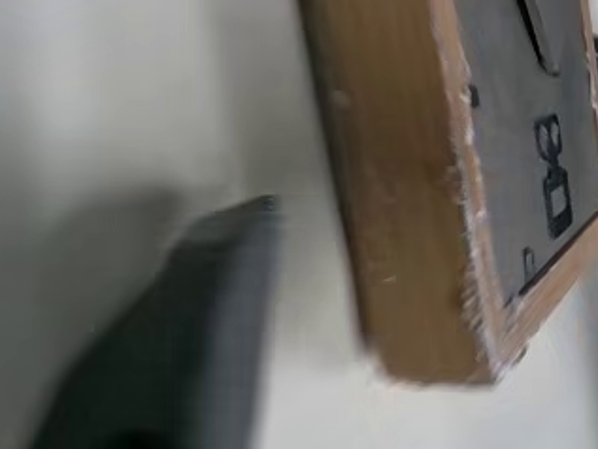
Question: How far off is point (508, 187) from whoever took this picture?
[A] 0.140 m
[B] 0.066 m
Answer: A

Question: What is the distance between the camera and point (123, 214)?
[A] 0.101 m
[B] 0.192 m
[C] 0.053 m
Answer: A

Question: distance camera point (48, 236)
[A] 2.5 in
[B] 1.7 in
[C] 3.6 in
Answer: C

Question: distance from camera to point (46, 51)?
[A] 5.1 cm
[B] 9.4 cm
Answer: B

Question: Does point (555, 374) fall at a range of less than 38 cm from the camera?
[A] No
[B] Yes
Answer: B

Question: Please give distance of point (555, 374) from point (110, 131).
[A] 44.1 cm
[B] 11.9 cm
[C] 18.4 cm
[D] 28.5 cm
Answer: C

